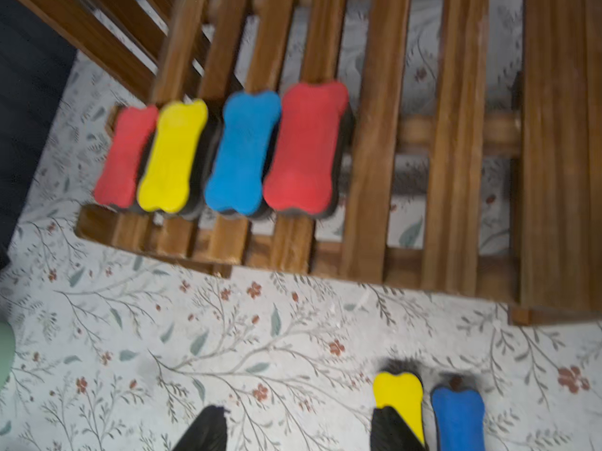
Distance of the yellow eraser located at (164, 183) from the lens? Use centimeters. 20.2
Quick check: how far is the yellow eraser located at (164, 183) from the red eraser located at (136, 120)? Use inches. 2.3
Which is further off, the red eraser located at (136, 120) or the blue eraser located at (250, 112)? red eraser
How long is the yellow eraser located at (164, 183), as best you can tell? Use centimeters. 6.8
